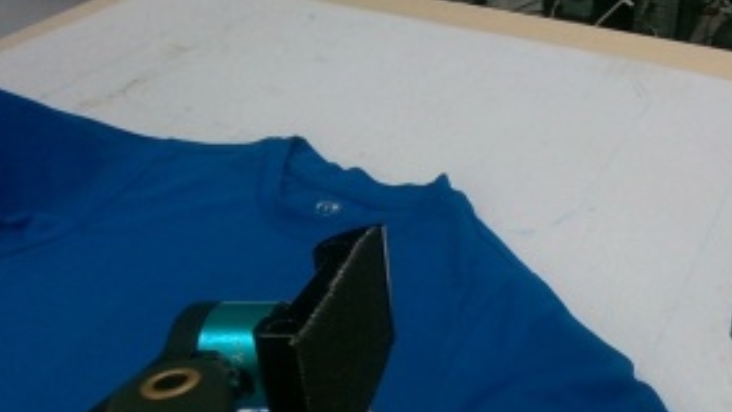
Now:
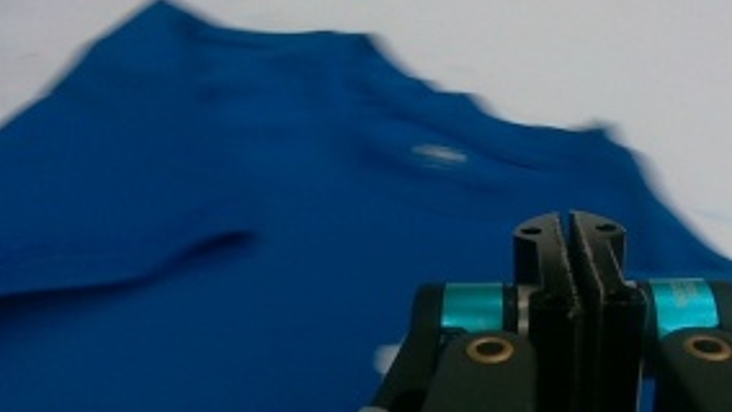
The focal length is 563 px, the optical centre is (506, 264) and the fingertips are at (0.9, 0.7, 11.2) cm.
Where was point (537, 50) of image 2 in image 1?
[418, 135]
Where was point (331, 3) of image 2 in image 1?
[283, 121]
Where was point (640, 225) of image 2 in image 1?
[455, 242]
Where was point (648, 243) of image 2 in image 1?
[459, 254]
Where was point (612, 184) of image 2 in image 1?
[440, 215]
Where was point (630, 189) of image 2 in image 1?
[453, 218]
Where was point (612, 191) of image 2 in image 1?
[439, 220]
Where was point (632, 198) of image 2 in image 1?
[453, 223]
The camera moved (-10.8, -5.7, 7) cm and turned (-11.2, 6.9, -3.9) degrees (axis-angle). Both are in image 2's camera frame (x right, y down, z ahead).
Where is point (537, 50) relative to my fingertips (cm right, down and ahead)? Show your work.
Match in image 1: (418, 135)
Lens distortion: small
With the camera's turn undone = (418, 135) rotated by (11.2, -6.9, 3.9) degrees = (352, -2)
Shift in x = 352 - 537 = -185 px
Pixels from centre = 352 - 506 = -154 px
Depth = (focal length * move right - pixels from centre * move ahead) / shift = (563 * (-10.8) - (-154) * 7) / (-185) = (-6080.4 - (-1078)) / (-185) = -5002.4 / (-185) = 27.0 cm
Right of the camera = (x - centre x) * depth / focal length = (537 - 506) * 27.0 / 563 = 1.5 cm
Down from the camera = (y - centre y) * depth / focal length = (50 - 264) * 27.0 / 563 = -10.3 cm
From the fingertips = (right, down, depth) - fingertips = (1.5, -10.3, 27.0) - (0.9, 0.7, 11.2) = (0.6, -11.0, 15.8) cm
If I closed now, would that point be between the fingertips? no
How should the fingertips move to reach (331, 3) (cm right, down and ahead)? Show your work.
Match in image 1: (283, 121)
Lens distortion: small
With the camera's turn undone = (283, 121) rotated by (11.2, -6.9, 3.9) degrees = (194, -37)
Shift in x = 194 - 331 = -137 px
Pixels from centre = 194 - 506 = -312 px
Depth = (focal length * move right - pixels from centre * move ahead) / shift = (563 * (-10.8) - (-312) * 7) / (-137) = (-6080.4 - (-2184)) / (-137) = -3896.4 / (-137) = 28.4 cm
Right of the camera ≈ -9.0 cm
Down from the camera ≈ -13.3 cm
From the fingertips = (right, down, depth) - fingertips = (-9.0, -13.3, 28.4) - (0.9, 0.7, 11.2) = (-9.9, -14.0, 17.2) cm
If I closed now, would that point be between the fingertips? no
